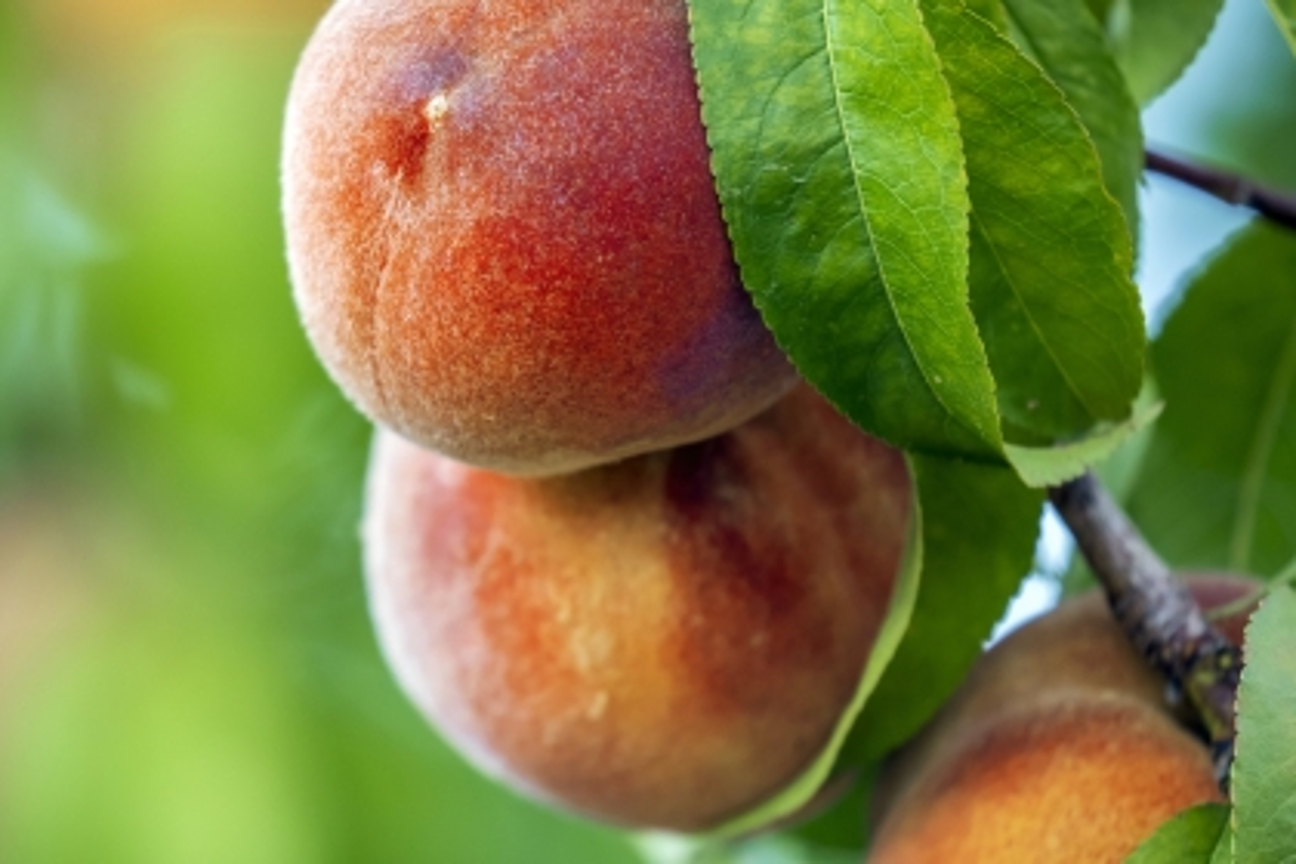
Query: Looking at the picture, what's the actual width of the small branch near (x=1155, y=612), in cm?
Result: 0.9 cm
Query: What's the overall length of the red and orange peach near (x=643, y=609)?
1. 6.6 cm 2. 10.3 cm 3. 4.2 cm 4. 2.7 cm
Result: 1
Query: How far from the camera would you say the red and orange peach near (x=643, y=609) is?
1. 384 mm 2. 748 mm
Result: 1
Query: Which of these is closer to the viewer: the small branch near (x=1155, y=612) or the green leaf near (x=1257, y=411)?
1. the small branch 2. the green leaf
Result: 1
